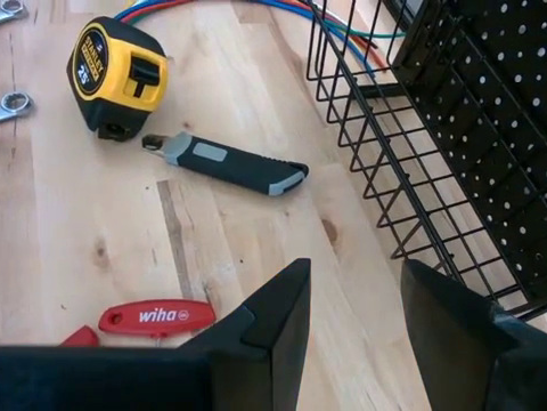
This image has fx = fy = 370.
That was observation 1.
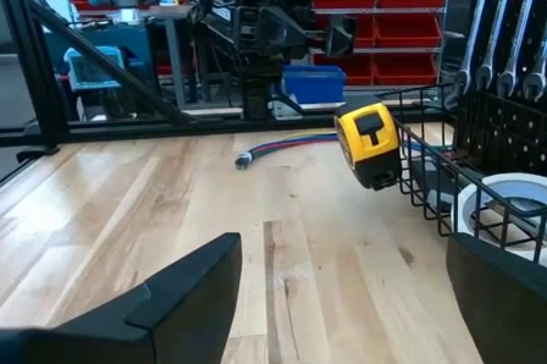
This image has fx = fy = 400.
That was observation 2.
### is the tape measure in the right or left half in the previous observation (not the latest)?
left

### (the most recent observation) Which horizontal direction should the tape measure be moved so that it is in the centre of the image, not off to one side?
left

